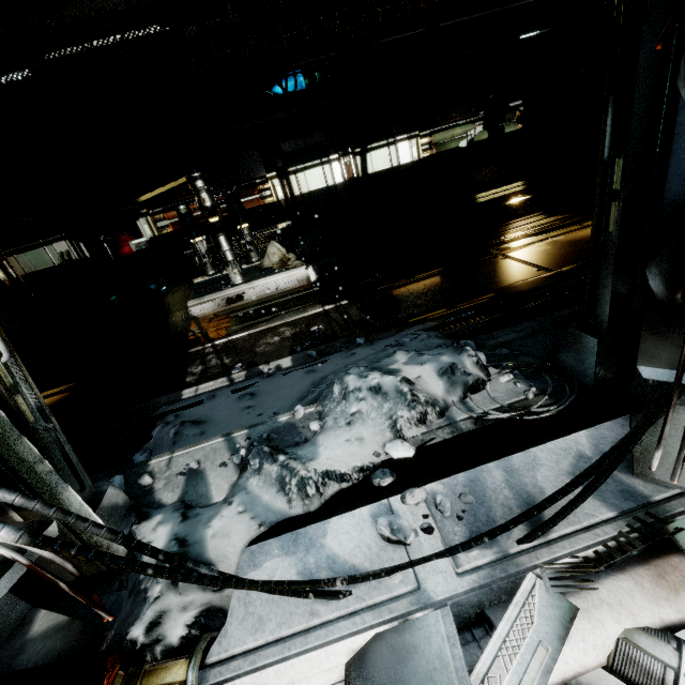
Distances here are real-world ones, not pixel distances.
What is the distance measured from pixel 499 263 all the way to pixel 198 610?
6401 millimetres

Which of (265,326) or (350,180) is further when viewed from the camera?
(350,180)

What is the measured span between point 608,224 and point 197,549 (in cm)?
311

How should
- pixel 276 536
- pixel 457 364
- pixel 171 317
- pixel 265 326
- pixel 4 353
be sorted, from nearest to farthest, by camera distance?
pixel 4 353 → pixel 276 536 → pixel 457 364 → pixel 265 326 → pixel 171 317

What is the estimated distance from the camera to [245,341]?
605 centimetres

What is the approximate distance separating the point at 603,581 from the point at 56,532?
2.30 metres

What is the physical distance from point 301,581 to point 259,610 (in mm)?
310

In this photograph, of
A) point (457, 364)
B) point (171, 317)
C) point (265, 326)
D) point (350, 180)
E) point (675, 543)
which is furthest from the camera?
point (350, 180)

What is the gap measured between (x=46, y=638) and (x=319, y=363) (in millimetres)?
3361

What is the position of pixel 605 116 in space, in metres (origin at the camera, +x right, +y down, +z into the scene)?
(1.43, -1.23, 1.86)

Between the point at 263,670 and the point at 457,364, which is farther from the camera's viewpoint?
the point at 457,364

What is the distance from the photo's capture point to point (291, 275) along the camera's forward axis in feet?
26.0

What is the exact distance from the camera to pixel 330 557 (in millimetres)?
1894

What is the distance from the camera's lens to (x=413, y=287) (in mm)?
6293

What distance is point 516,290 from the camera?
5039 millimetres

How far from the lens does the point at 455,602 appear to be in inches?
62.3

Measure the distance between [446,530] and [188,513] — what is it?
5.62 ft

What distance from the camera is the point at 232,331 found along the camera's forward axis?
6.80 metres

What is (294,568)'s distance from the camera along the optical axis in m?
1.89

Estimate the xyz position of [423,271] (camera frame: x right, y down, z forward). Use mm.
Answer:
(1656, -1459, 7020)

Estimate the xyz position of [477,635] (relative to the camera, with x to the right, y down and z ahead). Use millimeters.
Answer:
(578, 1249, 1461)

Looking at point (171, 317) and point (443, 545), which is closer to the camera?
point (443, 545)

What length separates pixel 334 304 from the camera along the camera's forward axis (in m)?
6.45
